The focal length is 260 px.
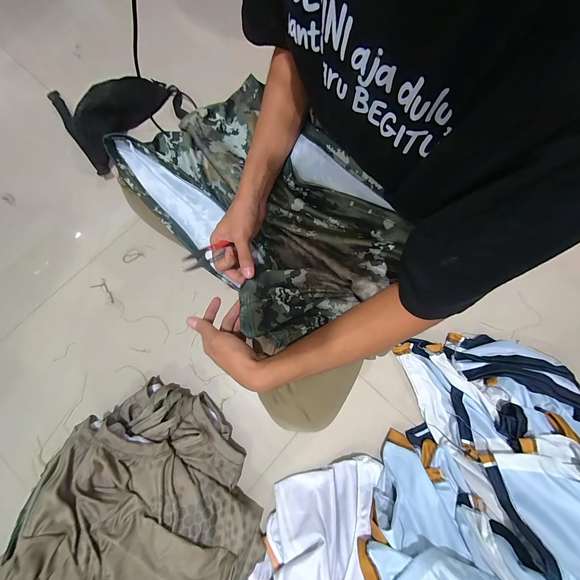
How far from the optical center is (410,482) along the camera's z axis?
1.557ft

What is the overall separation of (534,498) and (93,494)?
700 mm

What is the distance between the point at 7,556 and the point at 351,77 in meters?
0.851

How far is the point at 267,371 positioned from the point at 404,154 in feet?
0.920

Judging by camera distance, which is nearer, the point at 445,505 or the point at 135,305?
the point at 445,505

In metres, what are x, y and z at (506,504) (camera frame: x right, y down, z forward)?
(0.341, 0.337, 0.407)

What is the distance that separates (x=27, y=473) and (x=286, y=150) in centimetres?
79.7

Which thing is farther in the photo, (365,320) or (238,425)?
(238,425)

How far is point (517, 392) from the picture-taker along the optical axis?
1.619 ft

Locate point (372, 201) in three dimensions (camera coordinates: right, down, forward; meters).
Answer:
(0.125, -0.134, 0.391)

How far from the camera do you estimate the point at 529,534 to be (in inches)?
14.55

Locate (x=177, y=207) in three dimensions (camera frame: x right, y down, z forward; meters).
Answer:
(-0.205, -0.151, 0.473)

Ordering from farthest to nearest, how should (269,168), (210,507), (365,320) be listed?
(210,507)
(269,168)
(365,320)

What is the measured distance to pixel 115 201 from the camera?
25.46 inches

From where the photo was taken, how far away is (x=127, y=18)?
1.491 meters

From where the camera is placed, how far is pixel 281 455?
0.530 m

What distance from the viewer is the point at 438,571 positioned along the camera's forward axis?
38.2 cm

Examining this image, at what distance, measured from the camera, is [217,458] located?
1.586ft

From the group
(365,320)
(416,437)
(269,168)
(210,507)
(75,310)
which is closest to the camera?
(365,320)

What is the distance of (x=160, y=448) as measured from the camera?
460mm

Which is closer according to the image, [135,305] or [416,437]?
[416,437]

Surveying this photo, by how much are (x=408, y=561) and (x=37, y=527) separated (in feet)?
1.889

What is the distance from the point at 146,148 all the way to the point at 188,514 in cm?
63.4
